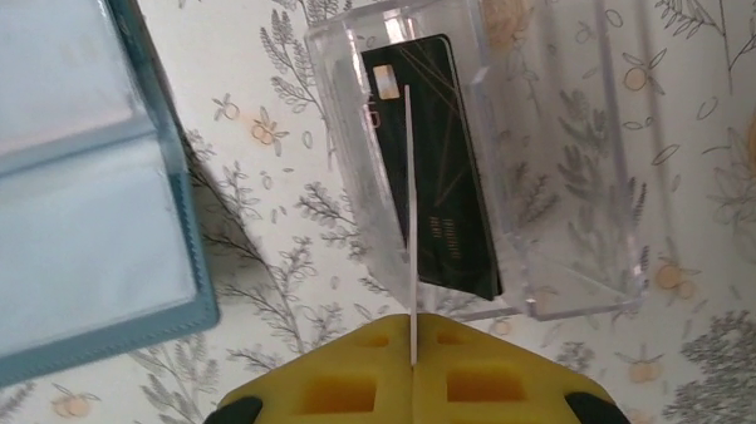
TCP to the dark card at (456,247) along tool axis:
5.9 cm
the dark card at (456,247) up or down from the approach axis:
down
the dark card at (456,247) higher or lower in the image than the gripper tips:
higher
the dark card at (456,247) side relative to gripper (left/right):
right
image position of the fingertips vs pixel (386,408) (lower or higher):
higher
